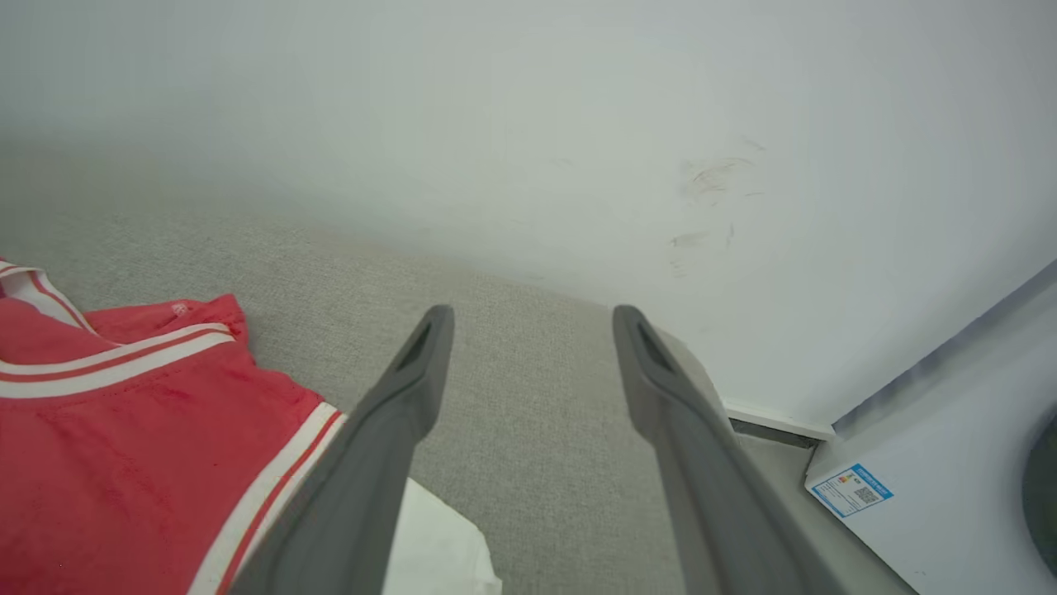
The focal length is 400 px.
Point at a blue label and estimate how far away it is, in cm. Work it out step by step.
Position in the image: (855, 488)
Edges: (824, 505), (876, 479)
Size in pixels = sqrt((876 - 824)^2 + (505 - 479)^2) = 58 px
Real size ≈ 10.8 cm
Depth = focal length * real size / size in pixels = 400 * 10.8 / 58 = 74.5 cm
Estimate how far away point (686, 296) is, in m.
0.61
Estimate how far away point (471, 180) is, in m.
0.52
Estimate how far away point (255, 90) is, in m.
0.46
